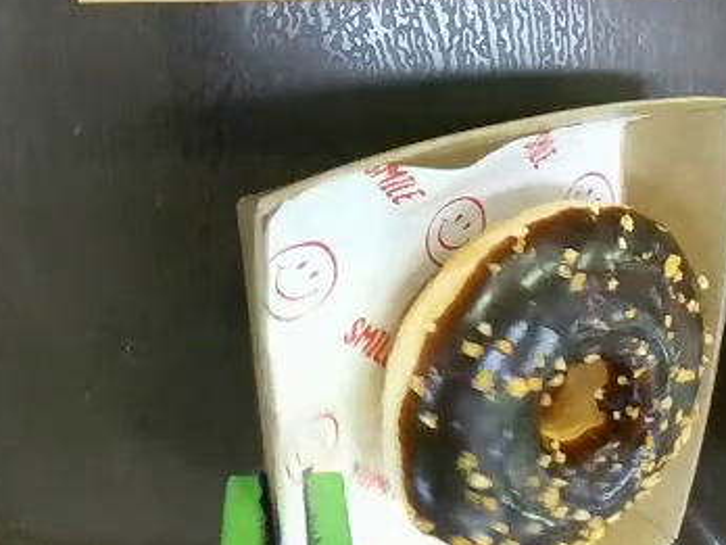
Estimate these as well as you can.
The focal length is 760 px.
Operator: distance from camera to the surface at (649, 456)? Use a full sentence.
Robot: The depth of the surface at (649, 456) is 0.170 m.
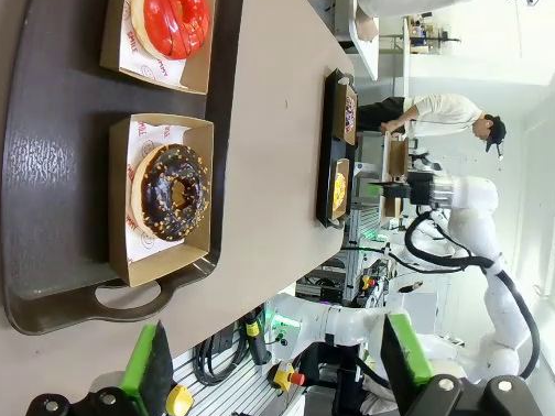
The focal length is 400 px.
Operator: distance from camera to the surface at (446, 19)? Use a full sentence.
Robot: The depth of the surface at (446, 19) is 3.922 m.
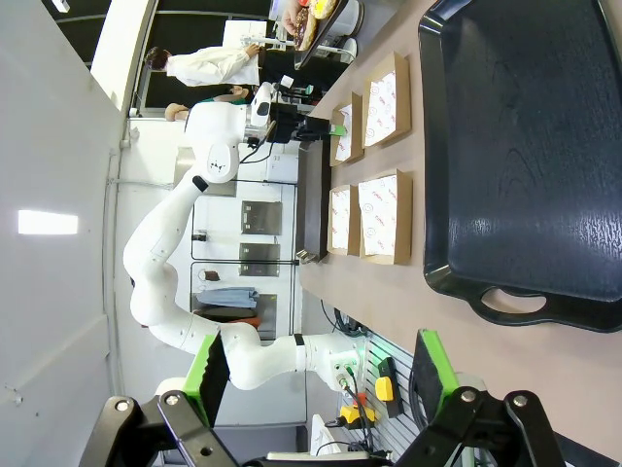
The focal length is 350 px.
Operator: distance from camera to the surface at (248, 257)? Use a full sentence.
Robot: The depth of the surface at (248, 257) is 4.204 m.
